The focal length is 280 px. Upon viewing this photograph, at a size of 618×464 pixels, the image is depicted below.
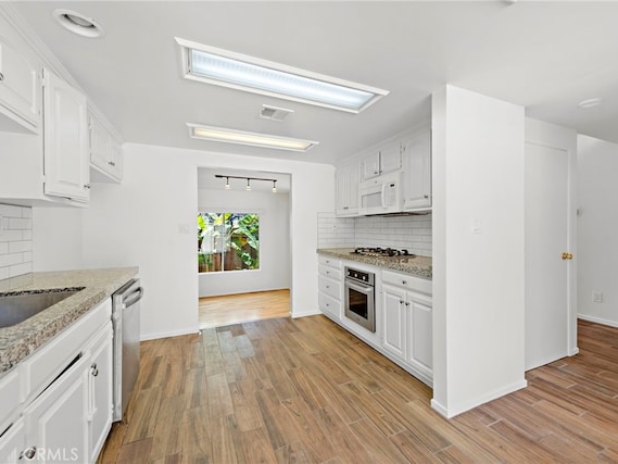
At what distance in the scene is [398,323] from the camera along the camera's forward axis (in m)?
2.50

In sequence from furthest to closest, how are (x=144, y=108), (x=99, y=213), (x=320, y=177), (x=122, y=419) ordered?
(x=320, y=177) → (x=99, y=213) → (x=144, y=108) → (x=122, y=419)

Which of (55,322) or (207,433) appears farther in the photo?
(207,433)

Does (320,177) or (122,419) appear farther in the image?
(320,177)

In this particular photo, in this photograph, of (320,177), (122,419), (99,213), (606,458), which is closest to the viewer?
(606,458)

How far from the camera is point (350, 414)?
1.91m

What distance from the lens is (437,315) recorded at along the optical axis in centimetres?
194

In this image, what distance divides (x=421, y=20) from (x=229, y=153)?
285cm

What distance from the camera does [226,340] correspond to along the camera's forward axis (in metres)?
3.29

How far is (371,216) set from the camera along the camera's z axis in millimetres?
4055

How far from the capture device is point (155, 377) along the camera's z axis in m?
2.48

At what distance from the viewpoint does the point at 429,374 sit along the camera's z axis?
7.09 ft

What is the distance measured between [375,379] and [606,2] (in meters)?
2.64

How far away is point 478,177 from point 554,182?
1.22m

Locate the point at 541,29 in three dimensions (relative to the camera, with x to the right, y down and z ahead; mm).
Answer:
(1141, -988, 1307)

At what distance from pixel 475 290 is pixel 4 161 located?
9.42 feet

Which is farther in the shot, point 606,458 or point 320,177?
point 320,177

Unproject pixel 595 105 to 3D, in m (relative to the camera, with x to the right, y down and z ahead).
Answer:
(2.28, -1.00, 2.10)

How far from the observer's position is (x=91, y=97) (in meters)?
2.16

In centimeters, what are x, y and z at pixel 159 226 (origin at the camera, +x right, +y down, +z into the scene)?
(-177, -6, 344)

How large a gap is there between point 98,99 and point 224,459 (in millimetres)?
2592

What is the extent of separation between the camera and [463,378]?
1902 mm

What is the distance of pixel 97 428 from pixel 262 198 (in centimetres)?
485
